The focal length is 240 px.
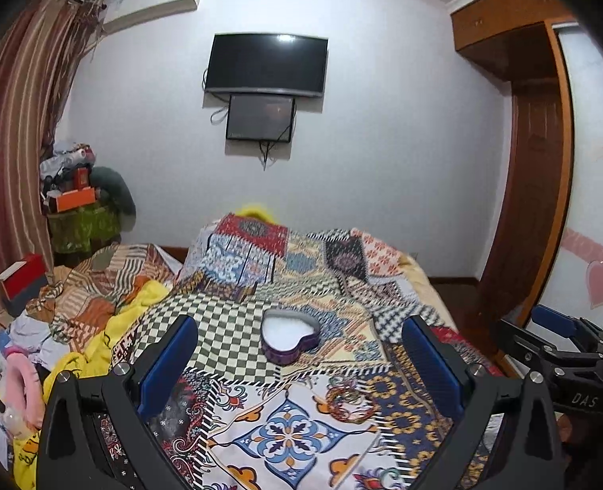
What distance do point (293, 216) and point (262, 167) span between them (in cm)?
37.9

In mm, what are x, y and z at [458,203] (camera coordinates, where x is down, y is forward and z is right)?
(-340, 1665, 1275)

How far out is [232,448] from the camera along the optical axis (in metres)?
0.177

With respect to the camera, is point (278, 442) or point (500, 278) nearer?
point (278, 442)

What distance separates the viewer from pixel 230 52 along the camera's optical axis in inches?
43.61

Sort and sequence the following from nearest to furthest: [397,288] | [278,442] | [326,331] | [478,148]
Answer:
[278,442], [326,331], [397,288], [478,148]

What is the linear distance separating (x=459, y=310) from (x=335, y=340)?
172.7 centimetres

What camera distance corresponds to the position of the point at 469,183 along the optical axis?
1610mm

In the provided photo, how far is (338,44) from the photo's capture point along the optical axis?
3.920 ft

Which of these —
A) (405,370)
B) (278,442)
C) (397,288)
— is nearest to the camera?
(278,442)

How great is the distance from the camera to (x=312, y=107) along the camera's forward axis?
1.355 metres

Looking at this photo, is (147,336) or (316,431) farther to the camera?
(147,336)

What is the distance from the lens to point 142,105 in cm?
120.9

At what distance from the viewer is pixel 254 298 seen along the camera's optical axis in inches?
18.91

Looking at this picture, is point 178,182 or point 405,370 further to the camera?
point 178,182

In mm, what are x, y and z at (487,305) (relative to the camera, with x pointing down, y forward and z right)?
(517, 1600, 1602)

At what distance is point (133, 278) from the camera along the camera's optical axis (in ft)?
2.674

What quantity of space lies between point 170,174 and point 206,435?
1.594 m

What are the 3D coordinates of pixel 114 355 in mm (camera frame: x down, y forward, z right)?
(202, 314, -342)

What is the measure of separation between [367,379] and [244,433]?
174 millimetres

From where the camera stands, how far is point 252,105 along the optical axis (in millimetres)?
1256

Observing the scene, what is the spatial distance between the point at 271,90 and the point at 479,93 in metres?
1.717

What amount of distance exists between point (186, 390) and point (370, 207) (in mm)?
1582
